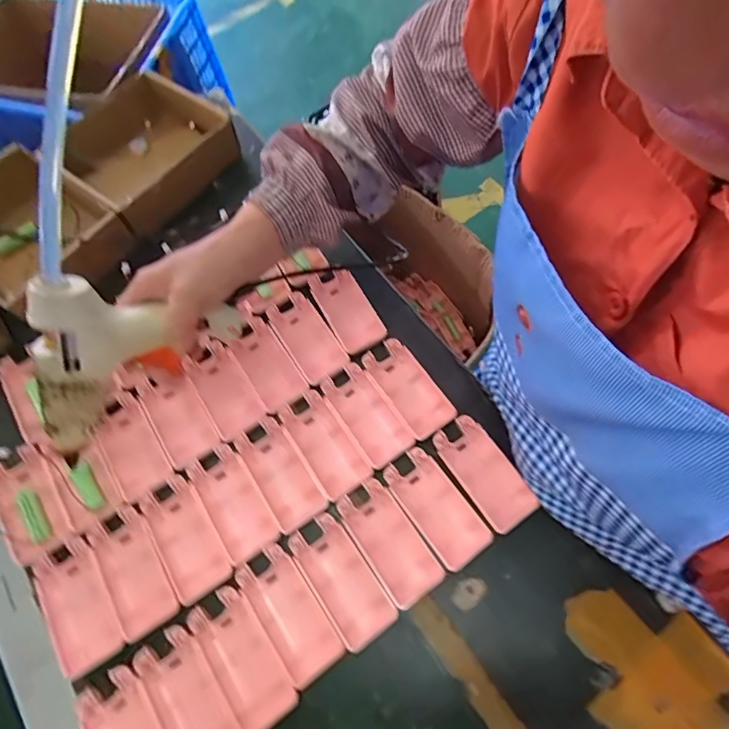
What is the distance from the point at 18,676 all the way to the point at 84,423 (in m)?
0.204

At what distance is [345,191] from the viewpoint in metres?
0.432

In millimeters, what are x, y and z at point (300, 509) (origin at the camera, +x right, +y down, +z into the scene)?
(-53, 119, 407)

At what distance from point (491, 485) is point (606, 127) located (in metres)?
0.292

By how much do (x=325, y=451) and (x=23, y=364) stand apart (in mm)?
308

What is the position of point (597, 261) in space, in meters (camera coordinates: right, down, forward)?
(0.118, -0.052, 0.241)

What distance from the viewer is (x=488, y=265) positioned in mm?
704

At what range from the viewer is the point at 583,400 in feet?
0.793

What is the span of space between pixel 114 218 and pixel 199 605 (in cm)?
36.2

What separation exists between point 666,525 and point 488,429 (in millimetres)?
201

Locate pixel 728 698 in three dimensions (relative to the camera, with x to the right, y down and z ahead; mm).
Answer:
(267, 245, 360)

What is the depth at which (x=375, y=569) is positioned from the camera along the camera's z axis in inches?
15.51

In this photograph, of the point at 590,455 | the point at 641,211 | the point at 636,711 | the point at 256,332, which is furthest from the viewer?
the point at 256,332

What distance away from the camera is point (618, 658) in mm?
367

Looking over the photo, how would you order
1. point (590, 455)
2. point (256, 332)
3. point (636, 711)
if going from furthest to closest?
point (256, 332) → point (636, 711) → point (590, 455)

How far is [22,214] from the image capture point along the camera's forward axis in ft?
1.811

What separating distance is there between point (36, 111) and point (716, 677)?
62.57 inches

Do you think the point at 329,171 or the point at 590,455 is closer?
the point at 590,455

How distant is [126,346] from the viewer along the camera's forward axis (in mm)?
366

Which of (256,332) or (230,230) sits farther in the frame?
(256,332)

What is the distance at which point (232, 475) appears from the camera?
43.3 centimetres

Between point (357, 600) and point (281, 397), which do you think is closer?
point (357, 600)

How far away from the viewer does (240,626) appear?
1.251 feet
